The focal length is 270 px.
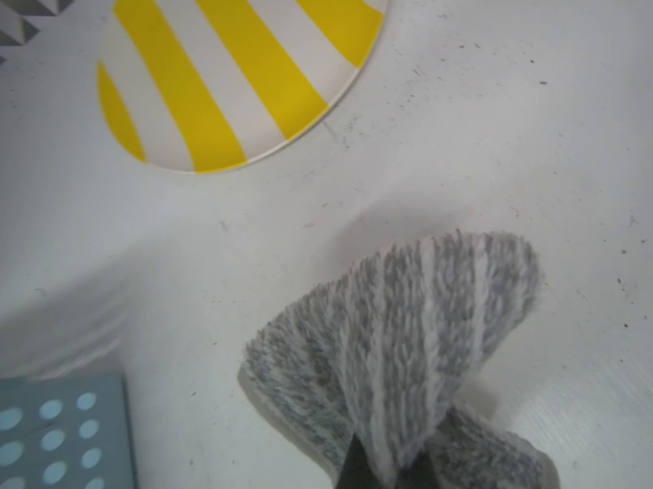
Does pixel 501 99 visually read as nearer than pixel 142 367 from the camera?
Yes

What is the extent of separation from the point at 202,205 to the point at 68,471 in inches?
6.01

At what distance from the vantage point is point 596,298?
0.124 metres

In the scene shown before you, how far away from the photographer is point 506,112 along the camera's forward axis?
0.157 meters

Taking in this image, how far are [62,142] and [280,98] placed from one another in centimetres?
21.6

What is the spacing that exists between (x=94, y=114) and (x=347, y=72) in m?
0.236

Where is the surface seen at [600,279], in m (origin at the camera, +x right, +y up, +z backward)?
(0.142, -0.017, -0.125)

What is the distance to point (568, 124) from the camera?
0.144m

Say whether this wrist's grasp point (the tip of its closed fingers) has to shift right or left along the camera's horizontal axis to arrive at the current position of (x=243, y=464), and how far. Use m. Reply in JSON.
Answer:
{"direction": "left", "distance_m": 0.060}

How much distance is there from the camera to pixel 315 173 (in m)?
0.190

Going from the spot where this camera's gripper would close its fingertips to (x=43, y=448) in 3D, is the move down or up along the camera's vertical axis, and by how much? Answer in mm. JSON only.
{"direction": "down", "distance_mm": 42}

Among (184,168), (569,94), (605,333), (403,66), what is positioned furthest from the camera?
(184,168)

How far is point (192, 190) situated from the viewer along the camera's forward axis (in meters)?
0.221

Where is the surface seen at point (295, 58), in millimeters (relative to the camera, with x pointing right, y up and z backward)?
(-21, 127, -208)

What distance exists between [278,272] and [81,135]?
23.2 centimetres

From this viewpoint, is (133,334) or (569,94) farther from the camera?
(133,334)

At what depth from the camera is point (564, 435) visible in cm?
11.7

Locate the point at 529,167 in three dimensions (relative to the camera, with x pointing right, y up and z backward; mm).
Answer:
(118, 42, -146)

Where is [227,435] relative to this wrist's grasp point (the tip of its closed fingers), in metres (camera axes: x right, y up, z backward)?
(-0.071, -0.055, -0.078)

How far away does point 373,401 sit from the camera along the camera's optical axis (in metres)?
0.080

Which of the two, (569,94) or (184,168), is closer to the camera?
(569,94)

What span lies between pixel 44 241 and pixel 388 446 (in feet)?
1.033

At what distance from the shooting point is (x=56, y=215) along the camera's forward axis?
26.2cm

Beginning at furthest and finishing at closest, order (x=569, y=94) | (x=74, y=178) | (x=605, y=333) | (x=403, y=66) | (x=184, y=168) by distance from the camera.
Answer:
(x=74, y=178) → (x=184, y=168) → (x=403, y=66) → (x=569, y=94) → (x=605, y=333)

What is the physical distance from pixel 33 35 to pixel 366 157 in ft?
1.273

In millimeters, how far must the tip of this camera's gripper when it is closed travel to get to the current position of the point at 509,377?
90

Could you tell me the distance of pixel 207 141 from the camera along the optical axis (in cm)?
21.9
